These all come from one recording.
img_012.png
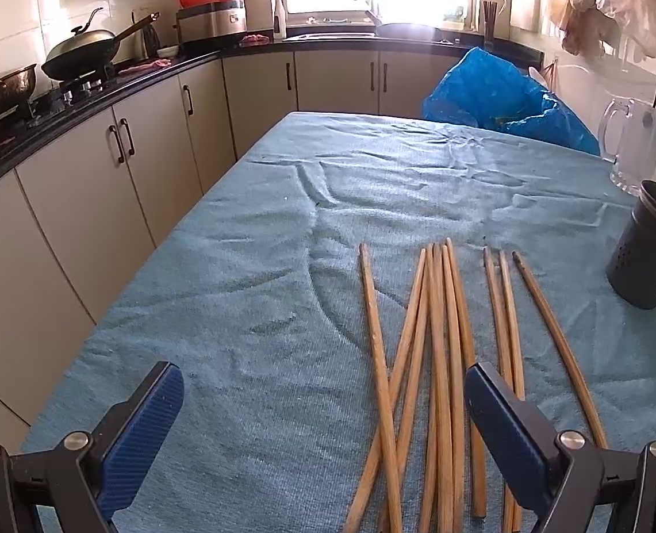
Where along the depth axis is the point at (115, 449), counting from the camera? 63 millimetres
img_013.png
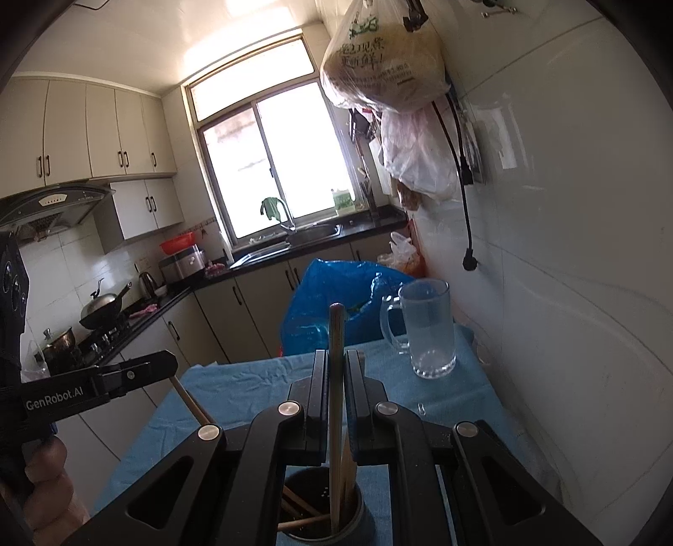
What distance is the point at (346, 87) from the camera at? 384 millimetres
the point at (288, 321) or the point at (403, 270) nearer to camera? the point at (288, 321)
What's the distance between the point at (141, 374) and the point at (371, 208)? 1785 millimetres
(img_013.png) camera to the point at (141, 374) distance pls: 116 millimetres
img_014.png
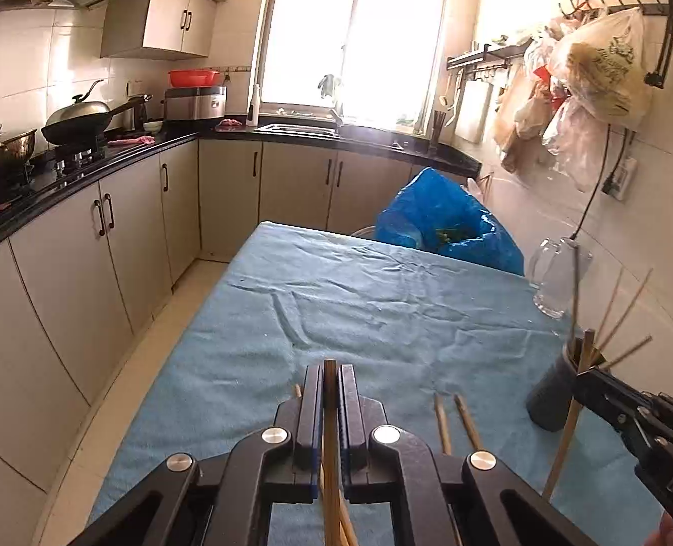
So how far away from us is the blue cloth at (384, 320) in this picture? 424 millimetres
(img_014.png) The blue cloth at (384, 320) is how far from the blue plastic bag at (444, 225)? 570 millimetres
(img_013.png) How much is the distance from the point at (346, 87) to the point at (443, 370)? 548 millimetres
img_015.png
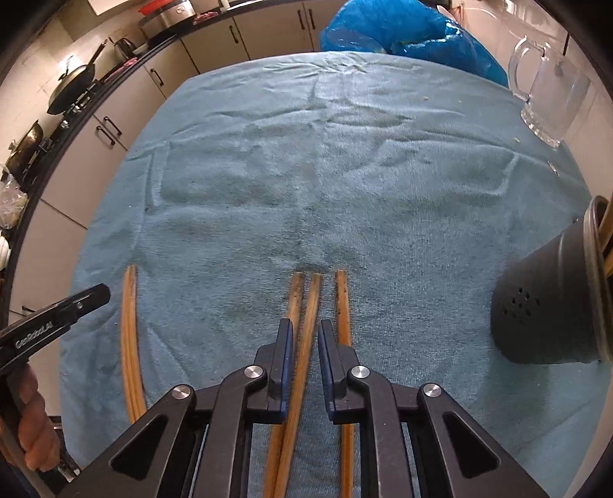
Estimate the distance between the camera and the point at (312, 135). 191 millimetres
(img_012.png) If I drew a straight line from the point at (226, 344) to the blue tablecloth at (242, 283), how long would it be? 61 millimetres
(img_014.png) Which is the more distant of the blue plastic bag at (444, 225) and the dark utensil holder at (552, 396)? the blue plastic bag
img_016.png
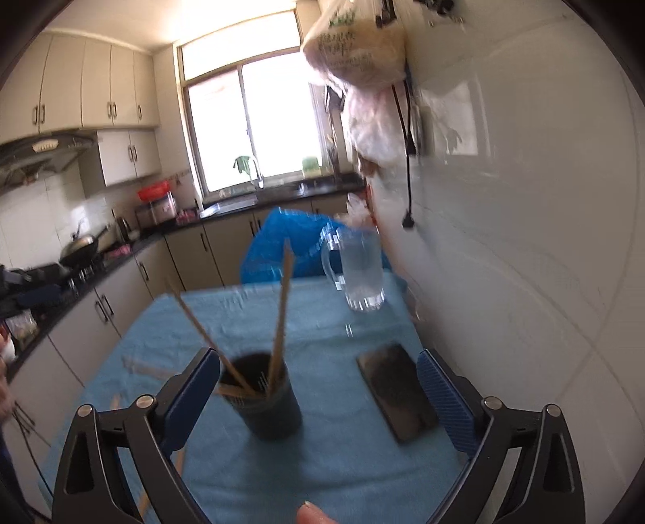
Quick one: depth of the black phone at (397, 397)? 289 millimetres
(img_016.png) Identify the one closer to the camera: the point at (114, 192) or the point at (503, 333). the point at (503, 333)
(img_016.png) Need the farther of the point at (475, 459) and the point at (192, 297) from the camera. the point at (192, 297)
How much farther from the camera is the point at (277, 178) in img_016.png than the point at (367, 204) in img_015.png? 1769 millimetres
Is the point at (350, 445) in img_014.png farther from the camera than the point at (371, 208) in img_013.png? no
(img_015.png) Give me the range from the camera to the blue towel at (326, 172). 174 millimetres
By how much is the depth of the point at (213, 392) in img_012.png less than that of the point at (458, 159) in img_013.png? 237 millimetres
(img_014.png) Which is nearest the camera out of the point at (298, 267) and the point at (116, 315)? the point at (298, 267)
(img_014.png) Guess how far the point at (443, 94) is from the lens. 1619 millimetres
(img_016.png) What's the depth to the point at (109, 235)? 1429 millimetres
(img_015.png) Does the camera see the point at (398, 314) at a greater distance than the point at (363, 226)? no
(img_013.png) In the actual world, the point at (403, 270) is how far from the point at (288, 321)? 639 millimetres
